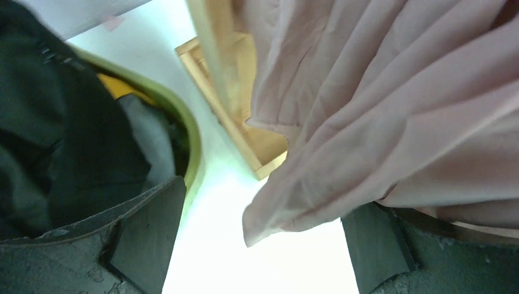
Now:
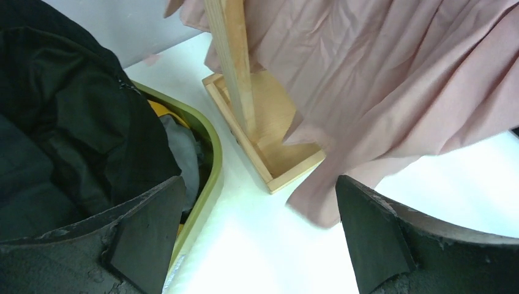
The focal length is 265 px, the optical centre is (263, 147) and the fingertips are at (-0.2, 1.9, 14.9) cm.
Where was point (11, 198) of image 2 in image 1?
out of view
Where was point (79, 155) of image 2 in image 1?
[9, 153]
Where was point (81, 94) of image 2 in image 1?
[5, 68]
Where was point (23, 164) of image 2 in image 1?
out of view
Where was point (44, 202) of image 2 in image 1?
out of view
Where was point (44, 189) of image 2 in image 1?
out of view
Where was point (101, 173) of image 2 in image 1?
[43, 174]
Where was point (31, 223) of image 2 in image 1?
out of view
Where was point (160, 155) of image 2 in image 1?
[118, 151]
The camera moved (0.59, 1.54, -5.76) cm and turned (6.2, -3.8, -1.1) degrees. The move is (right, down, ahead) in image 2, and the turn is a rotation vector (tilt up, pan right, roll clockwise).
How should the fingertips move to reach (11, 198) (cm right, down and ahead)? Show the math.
In image 1: out of view, so can't triangulate
Depth by eye ≈ 23.5 cm
Right of the camera ≈ -22.6 cm
Down from the camera ≈ 4.5 cm
From the fingertips = (right, down, depth) − fingertips = (-22.6, 4.5, 23.5) − (-0.2, 1.9, 14.9) = (-22.4, 2.6, 8.6) cm
Would the fingertips close on that exact spot? no
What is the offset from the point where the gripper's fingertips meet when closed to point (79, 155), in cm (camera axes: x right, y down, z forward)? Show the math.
In image 1: (9, 153)
Lens distortion: small
Without the rotation = (9, 153) rotated by (-6.2, 3.8, 1.1) degrees = (39, 176)
Shift in x = 39 − 79 = -40 px
Pixels from centre = 39 − 263 = -224 px
Depth = (focal length × move right − pixels from centre × move ahead) ÷ shift = (265 × 0.59 − (-224) × (-5.76)) ÷ (-40) = (156.35 − 1290.24) ÷ (-40) = -1133.89 ÷ (-40) = 28.3 cm
Right of the camera ≈ -19.9 cm
Down from the camera ≈ 0.8 cm
From the fingertips = (right, down, depth) − fingertips = (-19.9, 0.8, 28.3) − (-0.2, 1.9, 14.9) = (-19.7, -1.1, 13.4) cm
Would the fingertips close on that exact spot? no
